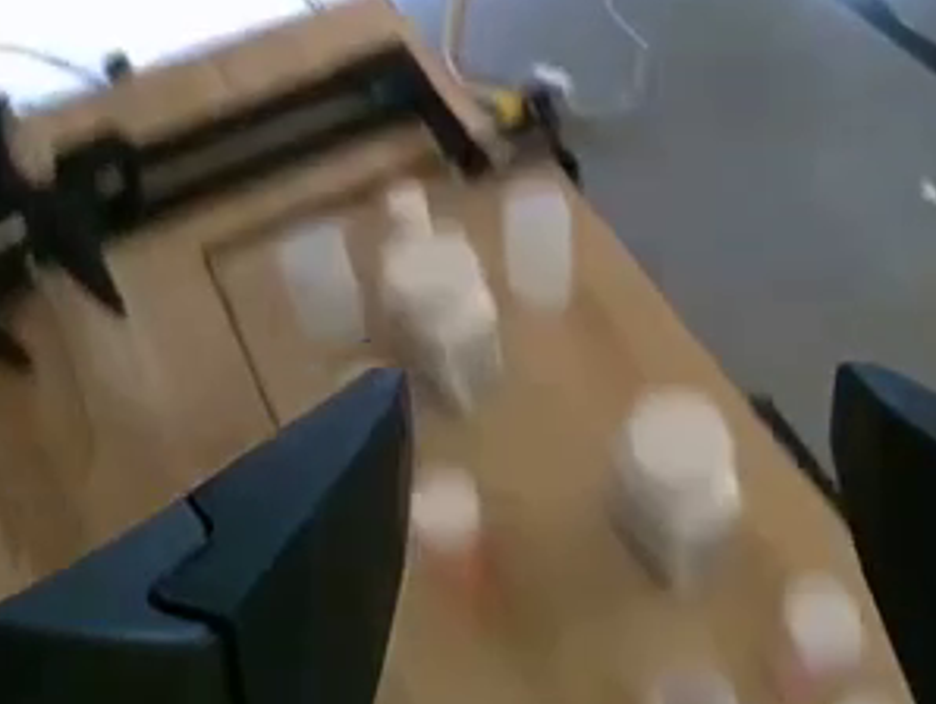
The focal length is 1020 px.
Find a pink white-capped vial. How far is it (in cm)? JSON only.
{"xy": [818, 608], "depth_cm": 35.8}
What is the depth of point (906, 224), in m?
1.839
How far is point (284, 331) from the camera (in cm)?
51.5
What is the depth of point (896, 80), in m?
2.097
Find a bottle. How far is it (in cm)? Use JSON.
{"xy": [680, 507], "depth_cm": 37.2}
